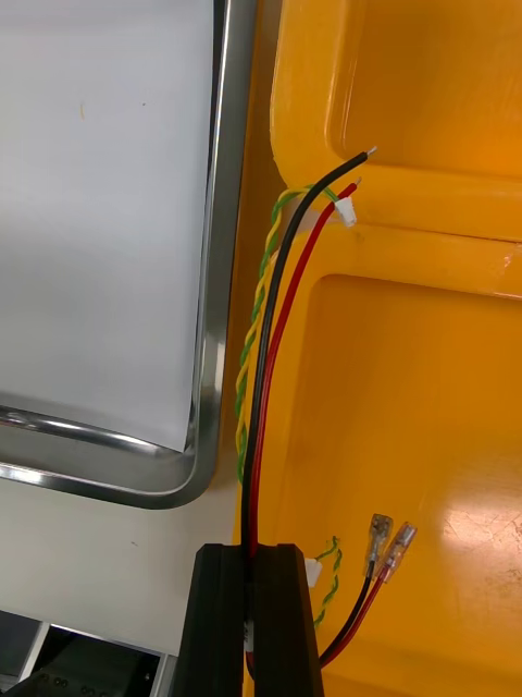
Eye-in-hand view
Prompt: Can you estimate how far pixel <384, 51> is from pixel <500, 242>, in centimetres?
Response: That's roughly 9.5cm.

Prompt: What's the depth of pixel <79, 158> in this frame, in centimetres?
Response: Approximately 19.2cm.

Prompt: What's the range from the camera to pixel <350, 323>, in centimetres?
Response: Looks like 19.9cm.

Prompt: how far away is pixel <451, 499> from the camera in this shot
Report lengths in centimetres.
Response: Approximately 22.0cm.

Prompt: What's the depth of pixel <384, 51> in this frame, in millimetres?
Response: That's 160mm.

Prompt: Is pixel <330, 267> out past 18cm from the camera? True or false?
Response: false

